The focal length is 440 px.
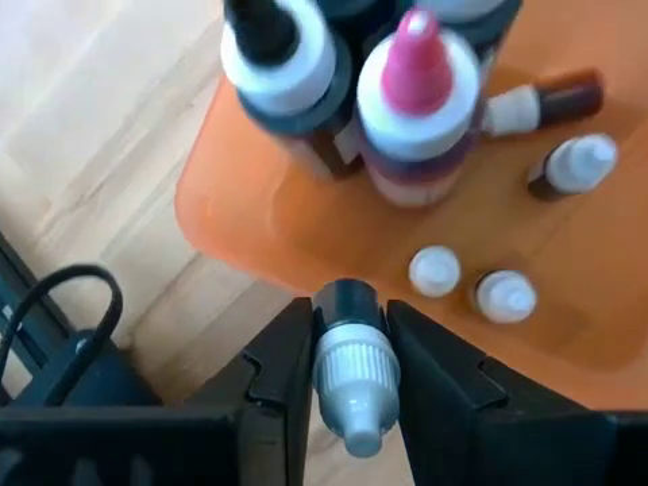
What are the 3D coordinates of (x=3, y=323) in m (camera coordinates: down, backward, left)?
(0.042, -0.221, 0.166)

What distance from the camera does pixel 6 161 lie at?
0.24 meters

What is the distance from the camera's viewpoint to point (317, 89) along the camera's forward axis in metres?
0.12

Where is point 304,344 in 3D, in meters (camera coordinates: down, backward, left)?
(0.018, -0.079, 0.004)

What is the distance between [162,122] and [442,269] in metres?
0.16

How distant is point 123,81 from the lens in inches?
9.10

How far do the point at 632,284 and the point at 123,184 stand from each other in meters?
0.24

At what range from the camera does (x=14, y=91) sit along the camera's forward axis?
244 mm

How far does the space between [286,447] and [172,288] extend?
175 millimetres

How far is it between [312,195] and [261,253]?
0.04m

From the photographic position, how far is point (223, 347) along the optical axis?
0.21m

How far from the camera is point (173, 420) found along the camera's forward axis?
0.03 m

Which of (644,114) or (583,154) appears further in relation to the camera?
(644,114)

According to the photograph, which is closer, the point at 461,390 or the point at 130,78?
the point at 461,390

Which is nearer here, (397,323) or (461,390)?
(461,390)

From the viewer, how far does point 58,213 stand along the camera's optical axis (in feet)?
0.77

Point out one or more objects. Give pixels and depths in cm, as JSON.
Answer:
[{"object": "small white-capped bottle", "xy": [350, 365], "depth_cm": 7.9}]

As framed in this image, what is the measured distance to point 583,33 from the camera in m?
0.19
